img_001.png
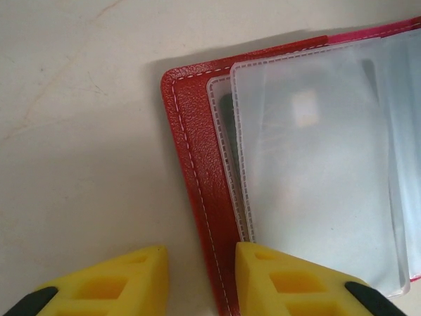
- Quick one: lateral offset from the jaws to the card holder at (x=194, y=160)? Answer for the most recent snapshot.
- 0.002 m left
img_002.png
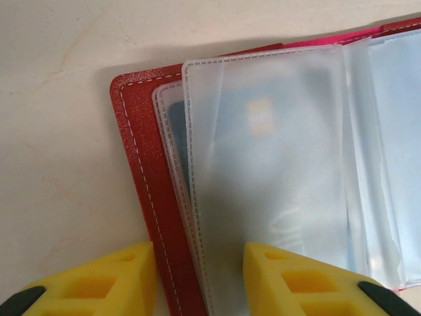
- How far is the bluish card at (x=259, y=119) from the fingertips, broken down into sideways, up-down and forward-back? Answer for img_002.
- 0.019 m right; 0.042 m up; 0.018 m forward
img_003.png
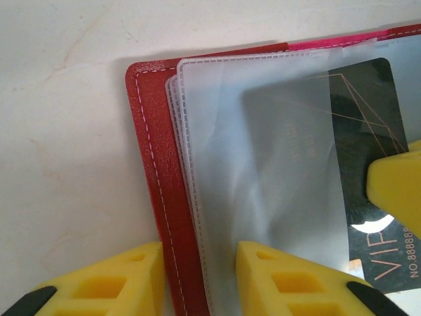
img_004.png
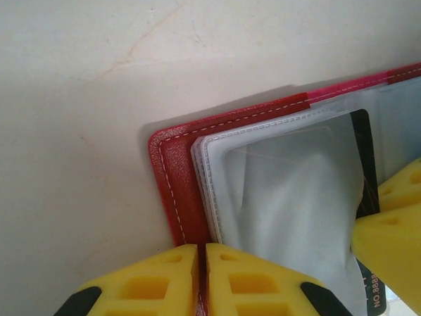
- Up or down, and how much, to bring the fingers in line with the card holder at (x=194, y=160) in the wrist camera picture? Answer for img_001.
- 0.031 m up
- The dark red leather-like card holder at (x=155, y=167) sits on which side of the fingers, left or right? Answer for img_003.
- Left
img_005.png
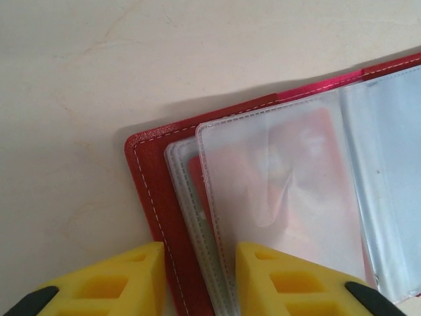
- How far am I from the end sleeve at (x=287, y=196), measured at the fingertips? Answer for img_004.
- 0.036 m
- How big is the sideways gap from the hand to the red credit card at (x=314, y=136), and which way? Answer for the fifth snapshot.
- 0.043 m right
